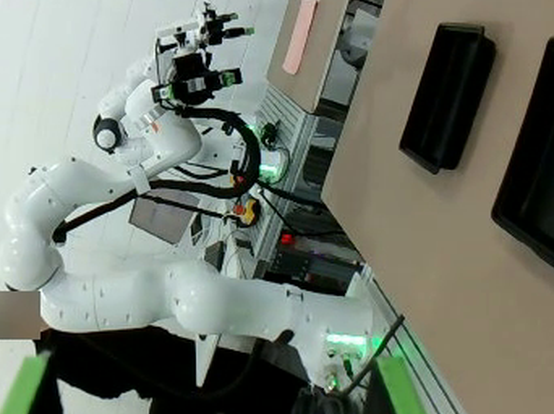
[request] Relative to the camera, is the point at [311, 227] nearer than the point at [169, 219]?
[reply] yes
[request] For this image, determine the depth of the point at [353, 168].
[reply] 1.05 m
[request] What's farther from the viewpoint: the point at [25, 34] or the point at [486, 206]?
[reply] the point at [25, 34]
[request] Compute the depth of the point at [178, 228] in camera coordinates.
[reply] 3.28 m
